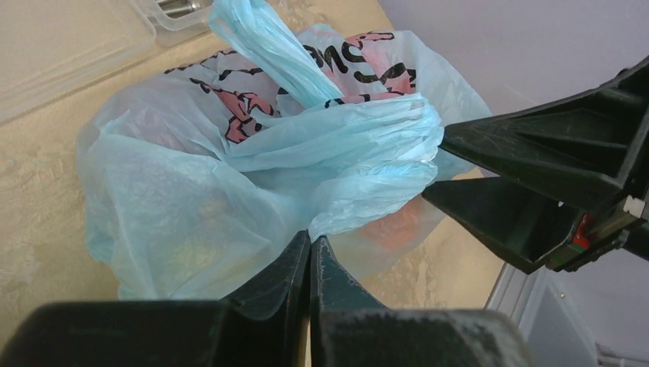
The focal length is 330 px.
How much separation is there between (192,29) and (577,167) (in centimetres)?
30.0

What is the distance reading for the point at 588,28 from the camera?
351 millimetres

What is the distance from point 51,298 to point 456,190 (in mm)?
271

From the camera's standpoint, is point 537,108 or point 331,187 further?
point 537,108

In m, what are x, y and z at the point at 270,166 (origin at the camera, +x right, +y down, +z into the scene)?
(-0.031, -0.010, 0.171)

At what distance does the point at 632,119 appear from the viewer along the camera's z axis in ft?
0.521

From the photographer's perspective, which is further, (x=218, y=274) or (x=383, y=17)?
(x=383, y=17)

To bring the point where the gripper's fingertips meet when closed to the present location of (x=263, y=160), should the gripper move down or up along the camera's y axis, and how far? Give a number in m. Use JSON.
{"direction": "up", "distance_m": 0.038}

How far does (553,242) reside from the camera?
0.619ft

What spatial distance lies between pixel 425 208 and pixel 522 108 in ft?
0.874

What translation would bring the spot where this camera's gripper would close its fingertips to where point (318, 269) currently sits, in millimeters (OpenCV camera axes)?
(5, 0, -51)

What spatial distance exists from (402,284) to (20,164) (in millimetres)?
343

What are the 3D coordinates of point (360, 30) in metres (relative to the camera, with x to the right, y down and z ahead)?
(0.040, -0.198, 0.415)

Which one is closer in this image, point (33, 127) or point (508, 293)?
point (33, 127)

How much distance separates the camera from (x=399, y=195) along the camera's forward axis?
0.148 m

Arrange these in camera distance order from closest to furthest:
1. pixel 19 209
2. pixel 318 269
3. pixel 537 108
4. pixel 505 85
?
pixel 318 269, pixel 537 108, pixel 19 209, pixel 505 85

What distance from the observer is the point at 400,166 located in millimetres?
151

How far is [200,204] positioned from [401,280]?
0.261 metres

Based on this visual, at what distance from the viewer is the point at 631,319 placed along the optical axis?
51.5 centimetres

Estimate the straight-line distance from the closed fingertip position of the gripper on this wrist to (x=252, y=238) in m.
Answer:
0.043

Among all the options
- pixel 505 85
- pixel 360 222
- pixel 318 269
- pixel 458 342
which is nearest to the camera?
pixel 458 342

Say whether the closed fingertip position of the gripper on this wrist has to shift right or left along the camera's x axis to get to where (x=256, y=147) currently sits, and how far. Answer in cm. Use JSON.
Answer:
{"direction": "left", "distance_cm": 3.1}

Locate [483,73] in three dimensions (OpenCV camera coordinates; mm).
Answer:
(207, -153, 440)

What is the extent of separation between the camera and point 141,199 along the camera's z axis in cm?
16.6

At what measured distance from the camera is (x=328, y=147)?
15.5 cm

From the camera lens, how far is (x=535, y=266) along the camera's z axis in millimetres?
204

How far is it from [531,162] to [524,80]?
0.329 metres
